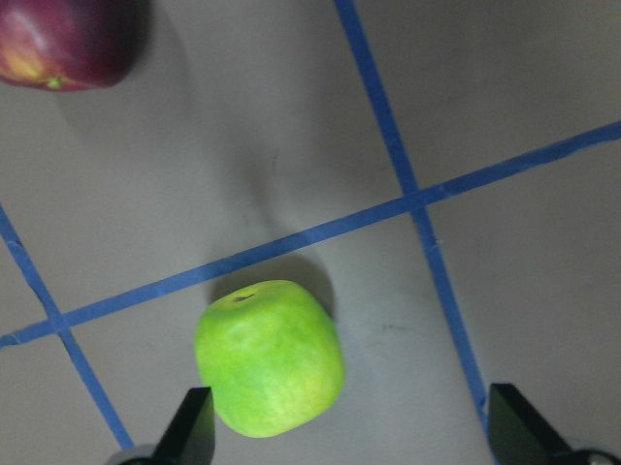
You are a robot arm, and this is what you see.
**Would shifting the gripper to the right, as the camera sees it, shrink its sideways misalignment with the red apple at (59, 44)?**
no

**A vertical line sweeps across the photo from right to left. Which does it reach last, the red apple at (59, 44) or the green apple at (270, 363)?**
the red apple

